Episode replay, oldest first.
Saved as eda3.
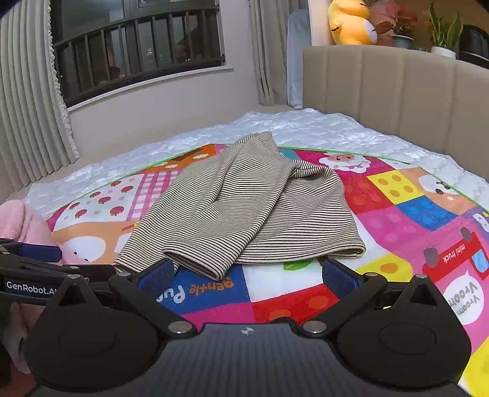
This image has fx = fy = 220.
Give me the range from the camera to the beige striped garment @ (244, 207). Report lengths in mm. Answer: 359 millimetres
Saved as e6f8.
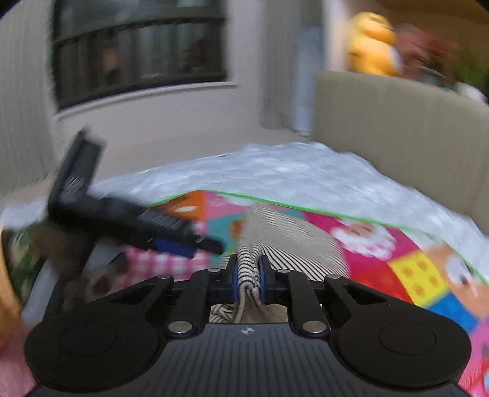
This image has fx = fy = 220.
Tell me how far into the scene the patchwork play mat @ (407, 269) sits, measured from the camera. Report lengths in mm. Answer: 308 millimetres
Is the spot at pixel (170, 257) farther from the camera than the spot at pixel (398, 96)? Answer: no
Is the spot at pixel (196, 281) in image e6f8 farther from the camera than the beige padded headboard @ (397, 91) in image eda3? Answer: no
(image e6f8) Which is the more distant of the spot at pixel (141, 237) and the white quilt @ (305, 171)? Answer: the white quilt @ (305, 171)
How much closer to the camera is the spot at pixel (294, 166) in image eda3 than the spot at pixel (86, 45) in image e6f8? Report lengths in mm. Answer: 543 millimetres
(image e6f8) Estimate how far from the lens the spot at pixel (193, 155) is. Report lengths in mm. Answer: 1621 millimetres
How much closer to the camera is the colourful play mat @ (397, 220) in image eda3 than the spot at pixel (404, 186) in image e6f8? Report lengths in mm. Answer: 268 millimetres
